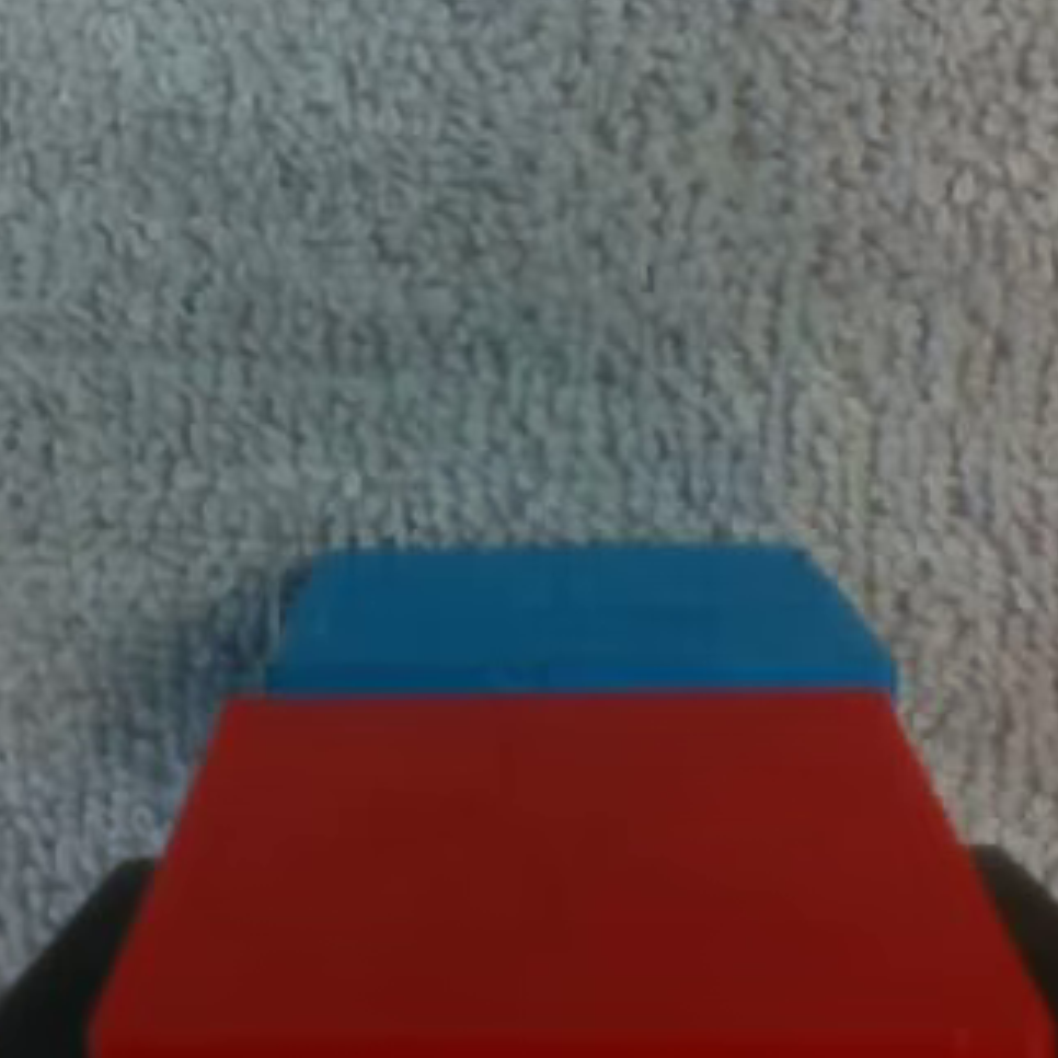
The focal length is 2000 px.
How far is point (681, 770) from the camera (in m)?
0.108
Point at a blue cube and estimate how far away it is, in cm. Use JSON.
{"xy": [576, 619], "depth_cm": 13.3}
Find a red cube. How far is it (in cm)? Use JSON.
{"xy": [570, 924], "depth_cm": 9.3}
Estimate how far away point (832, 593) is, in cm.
14.0
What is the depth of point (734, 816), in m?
0.104
